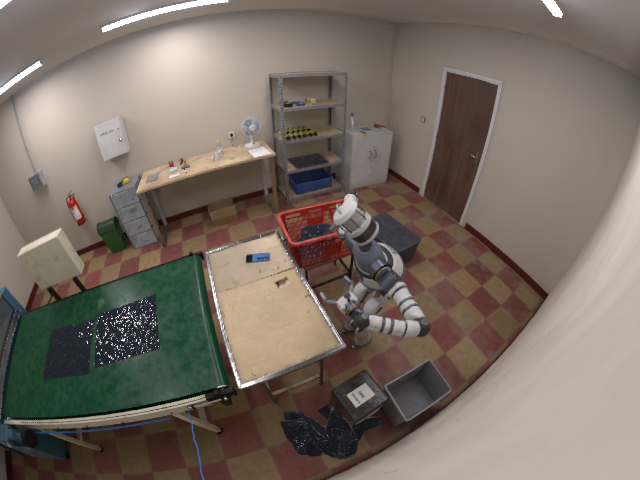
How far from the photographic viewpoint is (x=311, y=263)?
2.055 m

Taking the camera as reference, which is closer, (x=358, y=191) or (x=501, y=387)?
(x=501, y=387)

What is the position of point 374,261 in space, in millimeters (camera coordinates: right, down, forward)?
(278, 110, 1262)

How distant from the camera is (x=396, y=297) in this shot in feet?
3.676

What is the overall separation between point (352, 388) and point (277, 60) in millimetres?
3515

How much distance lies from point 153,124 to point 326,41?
250.4 cm

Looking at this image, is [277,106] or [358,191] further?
[358,191]

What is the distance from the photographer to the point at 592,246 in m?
1.000

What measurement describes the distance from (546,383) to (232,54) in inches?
141.32

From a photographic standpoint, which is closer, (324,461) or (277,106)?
(324,461)

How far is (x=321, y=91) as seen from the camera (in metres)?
3.147

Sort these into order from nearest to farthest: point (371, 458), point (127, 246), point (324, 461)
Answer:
point (371, 458) < point (324, 461) < point (127, 246)

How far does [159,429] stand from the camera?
1.278 meters

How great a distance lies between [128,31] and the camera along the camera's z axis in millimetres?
1470

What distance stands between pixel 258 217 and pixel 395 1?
3.139 metres

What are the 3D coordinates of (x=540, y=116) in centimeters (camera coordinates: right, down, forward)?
(227.4, -127.4, 166.0)

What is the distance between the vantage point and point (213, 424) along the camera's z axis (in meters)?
1.399

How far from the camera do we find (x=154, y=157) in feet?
8.688

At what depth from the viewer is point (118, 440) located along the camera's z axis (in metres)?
1.095

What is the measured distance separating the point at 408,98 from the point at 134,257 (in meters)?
4.577

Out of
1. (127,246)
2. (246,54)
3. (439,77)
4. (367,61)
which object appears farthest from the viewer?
(367,61)

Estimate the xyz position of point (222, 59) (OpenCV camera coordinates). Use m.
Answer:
(-1.171, -2.167, 2.323)

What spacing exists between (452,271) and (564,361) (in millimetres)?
2464
